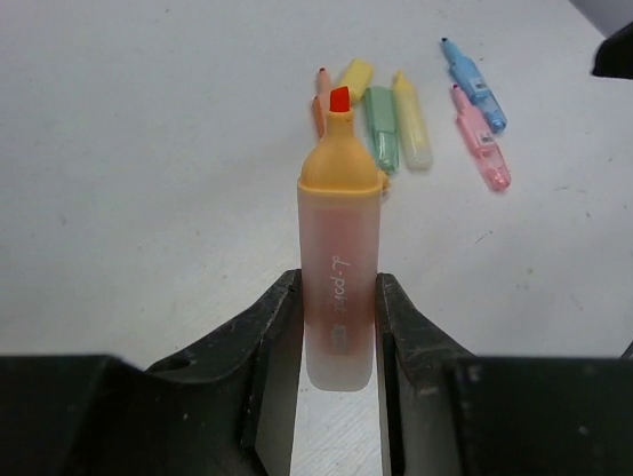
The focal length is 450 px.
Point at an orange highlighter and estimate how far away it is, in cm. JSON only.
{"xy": [341, 183], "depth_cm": 11.9}
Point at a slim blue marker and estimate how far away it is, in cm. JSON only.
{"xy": [463, 69], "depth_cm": 44.9}
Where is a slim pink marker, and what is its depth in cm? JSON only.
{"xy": [481, 143], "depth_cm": 41.9}
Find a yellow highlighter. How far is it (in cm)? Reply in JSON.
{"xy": [413, 131], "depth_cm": 40.2}
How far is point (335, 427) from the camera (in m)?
0.306
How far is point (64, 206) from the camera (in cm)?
31.1
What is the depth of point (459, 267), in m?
0.379
